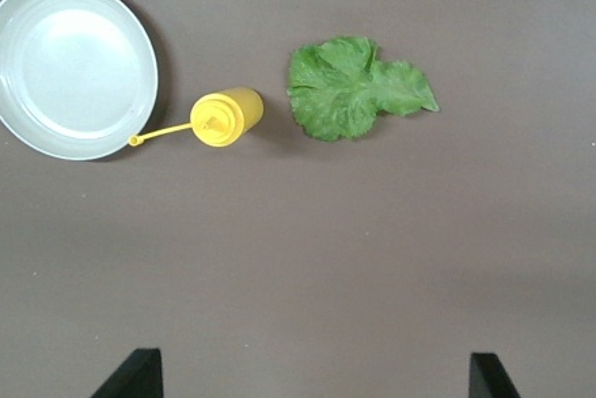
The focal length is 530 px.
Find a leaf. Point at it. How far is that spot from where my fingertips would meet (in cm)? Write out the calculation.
Where the fingertips would meet: pixel (320, 364), depth ≈ 16.4 cm
Leaf: pixel (341, 86), depth ≈ 58.9 cm
Forward = object depth − fingertip depth = 58.9 − 16.4 = 42.5 cm
Right of the fingertips ≈ -0.4 cm
Down from the fingertips ≈ -15.7 cm
Total distance = √(forward² + right² + down²) = √(42.5² + (-0.4)² + (-15.7)²) = 45.3 cm
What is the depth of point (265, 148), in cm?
61.8
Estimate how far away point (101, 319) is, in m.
0.665
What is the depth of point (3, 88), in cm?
59.0
